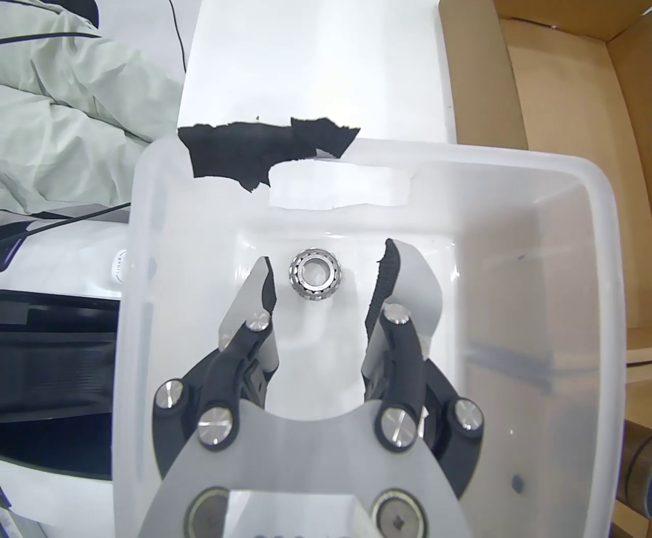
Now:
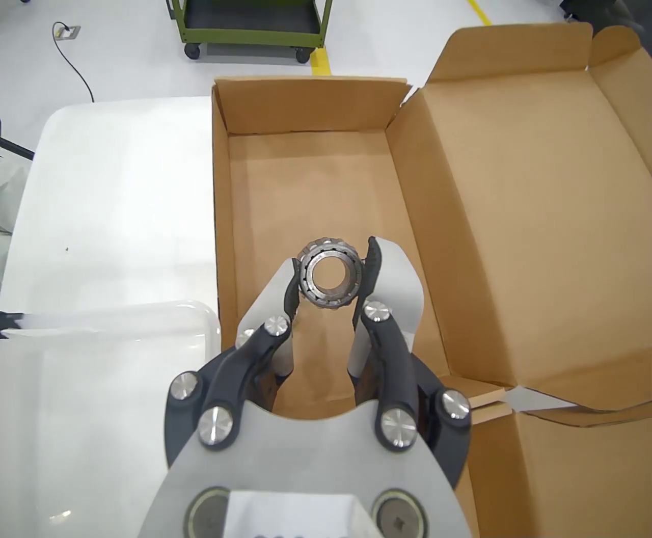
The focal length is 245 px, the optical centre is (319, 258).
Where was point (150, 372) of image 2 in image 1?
[369, 269]
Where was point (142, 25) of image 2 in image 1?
out of view
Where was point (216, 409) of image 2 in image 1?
on the gripper
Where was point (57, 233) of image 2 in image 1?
[245, 96]
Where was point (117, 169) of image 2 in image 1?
[311, 31]
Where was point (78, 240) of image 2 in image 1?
[272, 108]
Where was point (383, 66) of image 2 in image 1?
out of view
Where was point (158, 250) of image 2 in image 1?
[370, 132]
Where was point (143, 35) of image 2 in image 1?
out of view
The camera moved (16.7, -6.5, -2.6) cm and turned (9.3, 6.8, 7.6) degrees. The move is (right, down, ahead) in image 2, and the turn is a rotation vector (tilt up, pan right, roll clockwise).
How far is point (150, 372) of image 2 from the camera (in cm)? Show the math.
Match in image 1: (369, 269)
Lens distortion: small
Without the rotation = (369, 269) rotated by (-9.3, -6.8, -7.6) degrees = (344, 304)
Shift in x = 344 - 150 = 194 px
Pixels from centre = 344 - 319 = 25 px
Depth = (focal length * move right - pixels from centre * move ahead) / shift = (245 * 16.7 - 25 * (-2.6)) / 194 = (4091.5 - (-65)) / 194 = 4156.5 / 194 = 21.4 cm
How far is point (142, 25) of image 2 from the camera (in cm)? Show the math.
Match in image 1: out of view, so can't triangulate
Depth ≈ 110.9 cm
